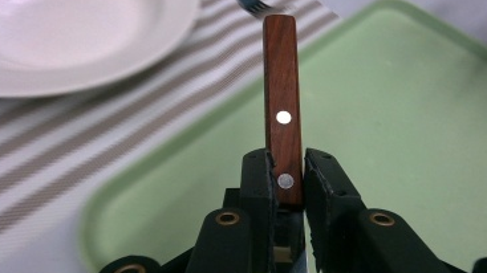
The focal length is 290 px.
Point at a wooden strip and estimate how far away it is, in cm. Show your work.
Location: (283, 145)
Endpoints: (266, 110), (299, 109)
Apparent size = sqrt((299 - 266)^2 + (110 - 109)^2) = 33 px
Physical size ≈ 1.2 cm
Distance = focal length * physical size / apparent size = 290 * 1.2 / 33 = 10.5 cm
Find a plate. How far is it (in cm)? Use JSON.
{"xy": [65, 44], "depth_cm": 22.8}
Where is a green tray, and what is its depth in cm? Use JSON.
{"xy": [422, 106], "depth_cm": 25.4}
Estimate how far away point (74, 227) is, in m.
0.17
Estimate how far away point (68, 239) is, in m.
0.16
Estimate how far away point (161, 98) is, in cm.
21.9
